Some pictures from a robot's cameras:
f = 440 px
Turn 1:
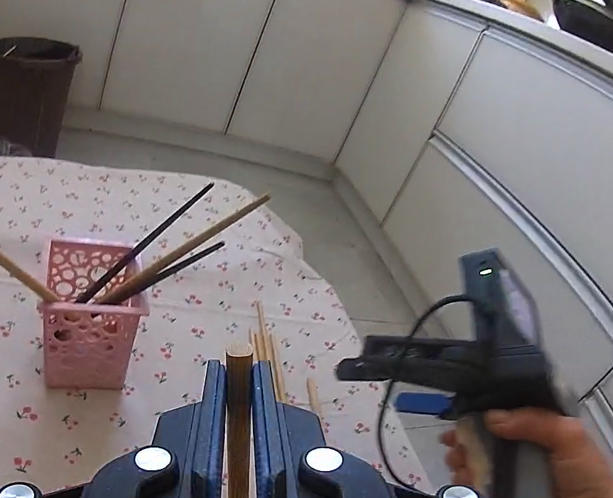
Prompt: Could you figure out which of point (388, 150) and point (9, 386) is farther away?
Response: Probably point (388, 150).

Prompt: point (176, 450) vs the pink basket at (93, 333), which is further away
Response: The pink basket at (93, 333) is deeper.

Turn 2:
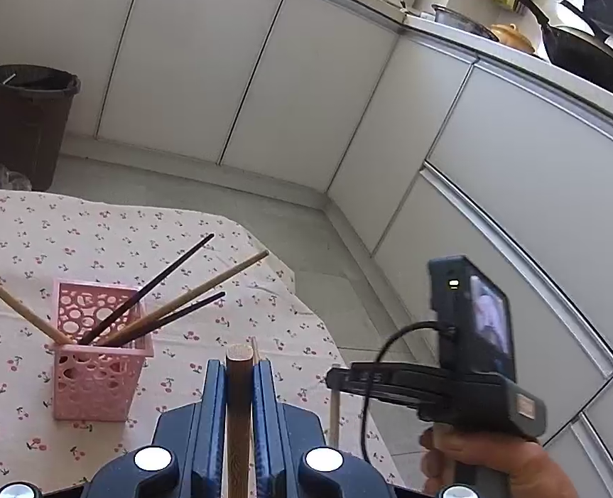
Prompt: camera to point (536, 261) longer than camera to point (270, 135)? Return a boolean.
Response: False

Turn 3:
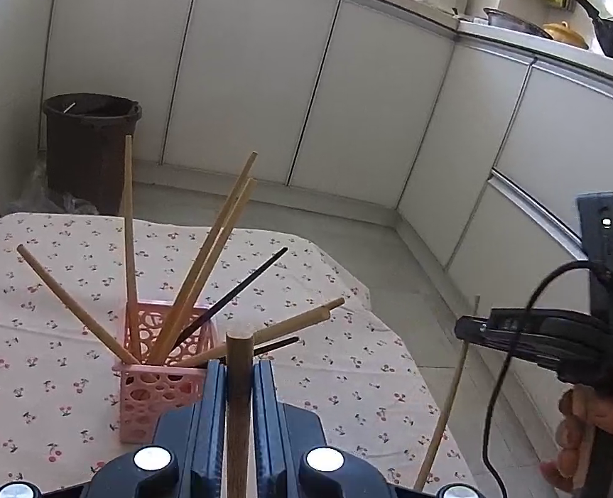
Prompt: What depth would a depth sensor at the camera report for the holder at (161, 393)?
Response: The depth is 0.287 m.

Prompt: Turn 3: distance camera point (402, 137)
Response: Point (402, 137) sits about 1.387 m away.

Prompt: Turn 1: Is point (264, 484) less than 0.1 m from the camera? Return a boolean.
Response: True

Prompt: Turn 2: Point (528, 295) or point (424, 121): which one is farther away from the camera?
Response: It would be point (424, 121).

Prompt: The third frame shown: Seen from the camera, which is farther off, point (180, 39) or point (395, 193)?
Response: Point (395, 193) is the more distant one.

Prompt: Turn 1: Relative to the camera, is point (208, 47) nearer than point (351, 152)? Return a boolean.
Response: True

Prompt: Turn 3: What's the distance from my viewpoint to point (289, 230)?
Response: About 1.333 m.

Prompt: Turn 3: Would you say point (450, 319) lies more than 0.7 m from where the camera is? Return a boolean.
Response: True

